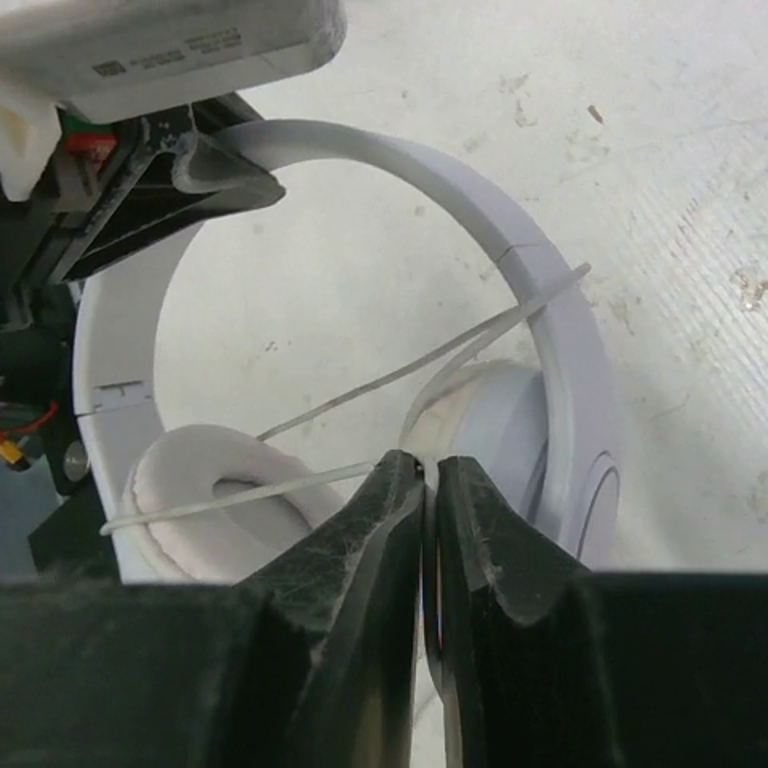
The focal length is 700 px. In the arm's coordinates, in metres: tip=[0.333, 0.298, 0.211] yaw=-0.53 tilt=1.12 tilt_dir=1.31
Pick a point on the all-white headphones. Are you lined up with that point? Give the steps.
All-white headphones: pixel (520, 416)
Where the gripper would land if lowered vertically: (640, 488)
Offset right in the picture ≈ 0.009 m (measured parallel to the ground, though from here the point appears left of the landing spot)
Offset up in the picture ≈ 0.014 m
Picture right, in the arm's axes = (cos(yaw), sin(yaw)) = (cos(-0.53), sin(-0.53)) = (0.863, -0.506)
Picture up, in the arm's axes = (-sin(yaw), cos(yaw)) = (0.506, 0.863)
Move = offset right × picture right + offset up × picture up = 0.009 × (0.863, -0.506) + 0.014 × (0.506, 0.863) = (0.015, 0.008) m
Goal = tip + move = (0.333, 0.298) + (0.015, 0.008) = (0.348, 0.306) m
Length of the move = √(0.015² + 0.008²) = 0.017 m
Lined up (within 0.02 m)? 0.017 < 0.02, so yes
